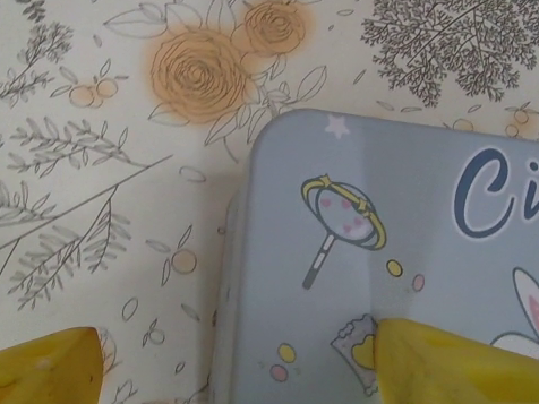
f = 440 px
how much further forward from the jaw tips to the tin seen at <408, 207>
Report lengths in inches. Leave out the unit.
0.9

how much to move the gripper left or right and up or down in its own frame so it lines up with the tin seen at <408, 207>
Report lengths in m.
0.040 to the right and 0.022 up

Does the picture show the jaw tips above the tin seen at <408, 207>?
no

